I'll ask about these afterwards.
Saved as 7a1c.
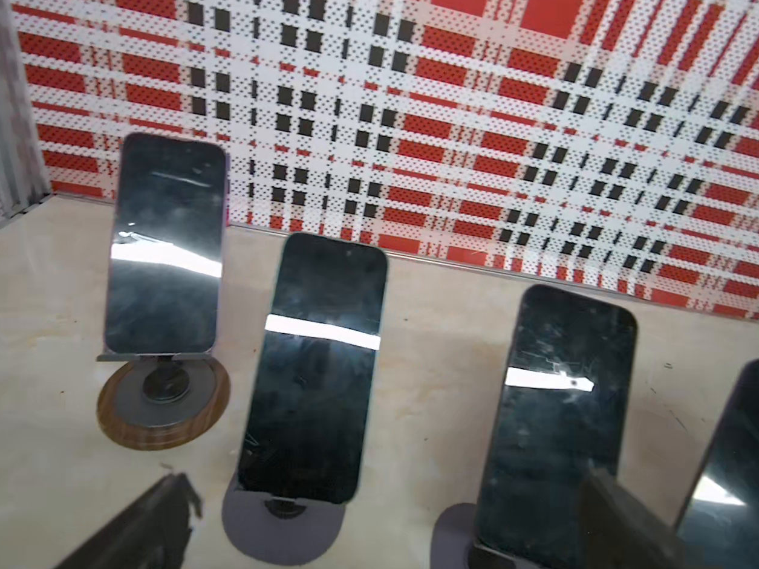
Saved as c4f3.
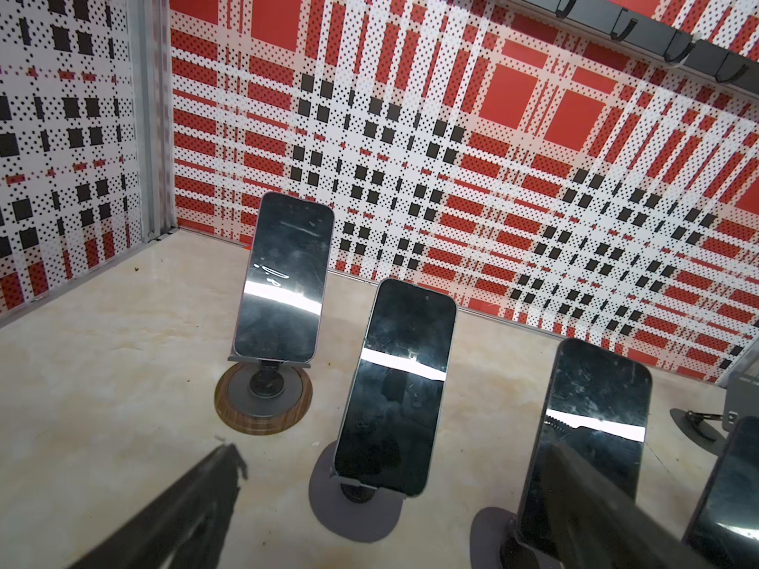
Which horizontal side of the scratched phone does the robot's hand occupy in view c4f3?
left
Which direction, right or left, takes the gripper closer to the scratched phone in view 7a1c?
right
